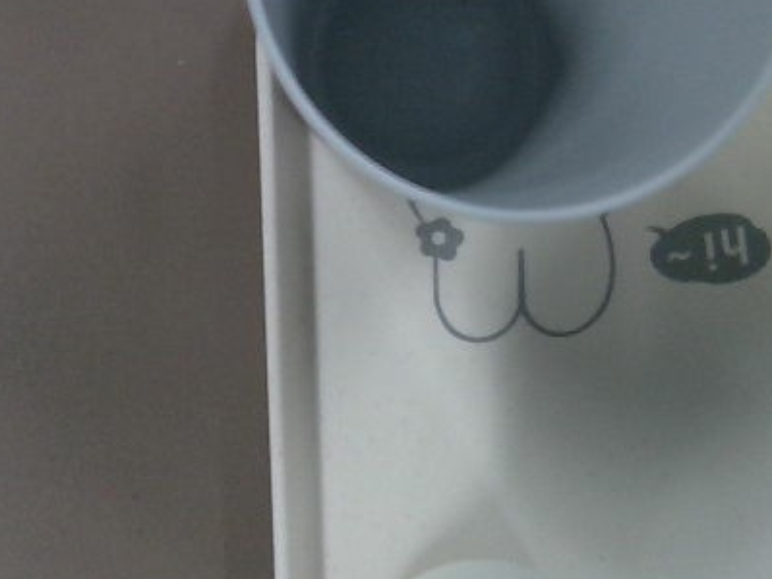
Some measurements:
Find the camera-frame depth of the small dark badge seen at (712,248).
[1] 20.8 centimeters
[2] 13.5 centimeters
[1]
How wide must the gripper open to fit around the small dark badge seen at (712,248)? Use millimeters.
16 millimeters
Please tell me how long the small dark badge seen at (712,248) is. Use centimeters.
2.8 centimeters
